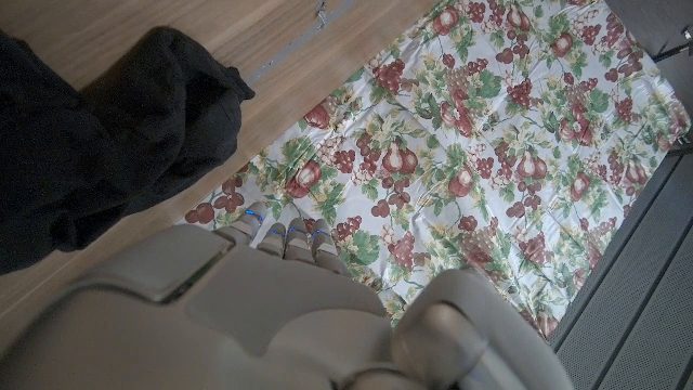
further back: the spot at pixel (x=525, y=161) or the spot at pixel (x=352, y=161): the spot at pixel (x=525, y=161)
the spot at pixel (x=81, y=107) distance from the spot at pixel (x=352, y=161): 48.6 cm
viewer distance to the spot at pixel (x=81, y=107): 14.9 cm
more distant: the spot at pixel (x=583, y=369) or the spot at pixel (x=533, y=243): the spot at pixel (x=583, y=369)
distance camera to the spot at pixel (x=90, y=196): 16.1 cm
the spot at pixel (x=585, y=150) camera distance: 73.4 cm
